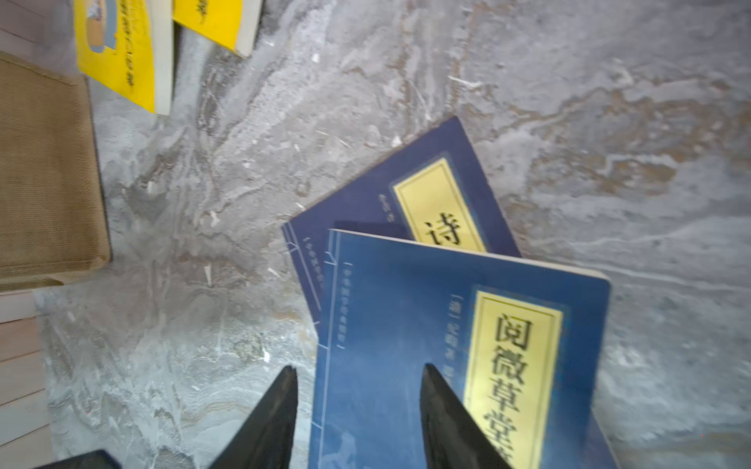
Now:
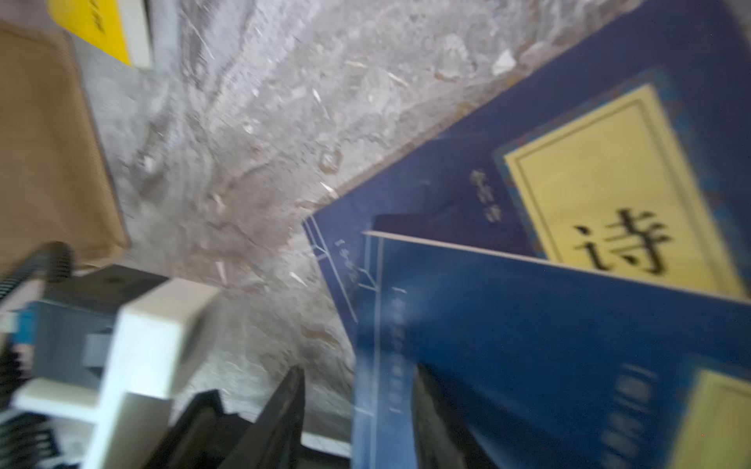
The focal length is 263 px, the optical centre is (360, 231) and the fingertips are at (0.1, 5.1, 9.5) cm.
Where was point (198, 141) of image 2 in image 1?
[203, 171]
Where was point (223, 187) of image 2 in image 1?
[220, 205]
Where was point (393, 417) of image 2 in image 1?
[339, 352]
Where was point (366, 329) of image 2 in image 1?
[327, 291]
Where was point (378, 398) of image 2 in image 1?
[328, 342]
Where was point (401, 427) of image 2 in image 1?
[343, 359]
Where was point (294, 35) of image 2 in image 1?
[285, 111]
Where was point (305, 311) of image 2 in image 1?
[277, 297]
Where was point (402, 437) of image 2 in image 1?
[342, 366]
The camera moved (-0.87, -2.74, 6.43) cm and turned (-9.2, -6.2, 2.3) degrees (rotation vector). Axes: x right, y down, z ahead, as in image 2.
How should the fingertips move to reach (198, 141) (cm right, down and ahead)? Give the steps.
Same point in image 1: (203, 171)
Lens distortion: small
Corrected for the turn = (203, 171) rotated by (9.2, 6.2, -2.3) degrees = (230, 135)
Shift in x = 230 - 198 = 32 px
Pixels from centre = 230 - 360 = -130 px
Depth = (focal length * move right - pixels from centre * move ahead) / shift = (263 * (-0.87) - (-130) * 6.43) / 32 = (-228.81 - (-835.9)) / 32 = 607.09 / 32 = 19.0 cm
Right of the camera: about -11.7 cm
Down from the camera: about -6.0 cm
Offset = (right, down, depth) - fingertips = (-11.7, -6.0, 19.0) - (0.1, 5.1, 9.5) = (-11.8, -11.1, 9.5) cm
Is that point where the fingertips would close? no
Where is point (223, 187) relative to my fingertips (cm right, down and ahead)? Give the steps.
Same point in image 1: (220, 205)
Lens distortion: small
Corrected for the turn = (220, 205) rotated by (9.2, 6.2, -2.3) degrees = (250, 169)
Shift in x = 250 - 223 = 27 px
Pixels from centre = 250 - 360 = -110 px
Depth = (focal length * move right - pixels from centre * move ahead) / shift = (263 * (-0.87) - (-110) * 6.43) / 27 = (-228.81 - (-707.3)) / 27 = 478.49 / 27 = 17.7 cm
Right of the camera: about -9.2 cm
Down from the camera: about -2.8 cm
Offset = (right, down, depth) - fingertips = (-9.2, -2.8, 17.7) - (0.1, 5.1, 9.5) = (-9.3, -7.9, 8.2) cm
Is that point where the fingertips would close? no
